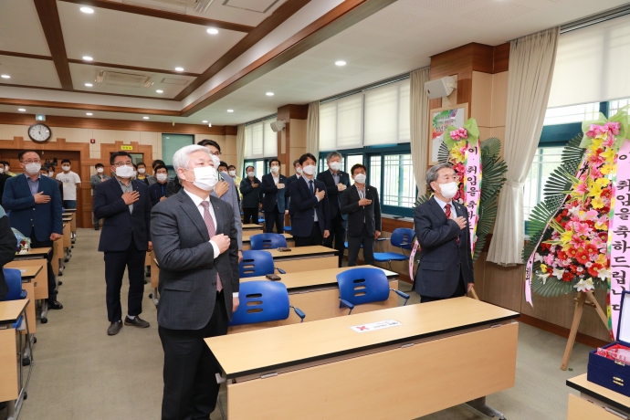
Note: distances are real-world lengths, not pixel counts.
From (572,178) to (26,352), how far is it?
458cm

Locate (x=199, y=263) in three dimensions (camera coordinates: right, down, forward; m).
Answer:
(-0.56, 0.26, 2.00)

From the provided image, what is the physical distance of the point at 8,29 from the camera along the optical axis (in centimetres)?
502

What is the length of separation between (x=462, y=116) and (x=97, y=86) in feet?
24.2

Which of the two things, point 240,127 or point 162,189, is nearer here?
point 162,189

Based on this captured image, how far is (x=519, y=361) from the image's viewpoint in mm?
3547

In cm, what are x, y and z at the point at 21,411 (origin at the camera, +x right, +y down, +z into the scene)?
(-191, 131, 268)

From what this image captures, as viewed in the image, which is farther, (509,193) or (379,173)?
(379,173)

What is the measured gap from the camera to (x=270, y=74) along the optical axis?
20.2ft

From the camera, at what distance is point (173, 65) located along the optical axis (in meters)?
6.73

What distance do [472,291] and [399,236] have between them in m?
2.05

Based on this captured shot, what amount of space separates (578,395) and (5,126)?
13175mm

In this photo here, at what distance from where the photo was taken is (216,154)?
127 inches

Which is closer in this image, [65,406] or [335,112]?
[65,406]

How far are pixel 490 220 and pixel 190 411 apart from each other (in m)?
3.35

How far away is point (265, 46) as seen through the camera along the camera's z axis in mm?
5453

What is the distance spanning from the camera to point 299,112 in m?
8.77

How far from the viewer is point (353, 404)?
6.64 feet

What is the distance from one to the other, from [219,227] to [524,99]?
3.71m

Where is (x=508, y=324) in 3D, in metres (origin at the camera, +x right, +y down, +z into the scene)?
(1.19, 0.70, 2.54)

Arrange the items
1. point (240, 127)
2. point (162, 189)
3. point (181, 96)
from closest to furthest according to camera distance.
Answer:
1. point (162, 189)
2. point (181, 96)
3. point (240, 127)

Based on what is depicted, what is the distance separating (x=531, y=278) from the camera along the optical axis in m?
3.61

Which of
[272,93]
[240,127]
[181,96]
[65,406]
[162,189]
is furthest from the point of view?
[240,127]
